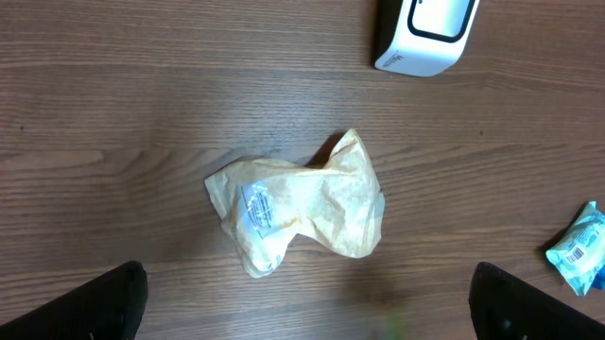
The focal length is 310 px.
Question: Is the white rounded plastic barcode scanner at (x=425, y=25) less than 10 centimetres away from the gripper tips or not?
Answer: Nope.

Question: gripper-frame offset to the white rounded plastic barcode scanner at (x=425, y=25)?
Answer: 13.1 centimetres to the right / 6.9 centimetres up / 29.3 centimetres forward.

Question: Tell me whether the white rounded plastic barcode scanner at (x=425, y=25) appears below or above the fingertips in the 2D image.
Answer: Above.

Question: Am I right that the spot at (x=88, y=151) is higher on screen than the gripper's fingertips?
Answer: Yep.

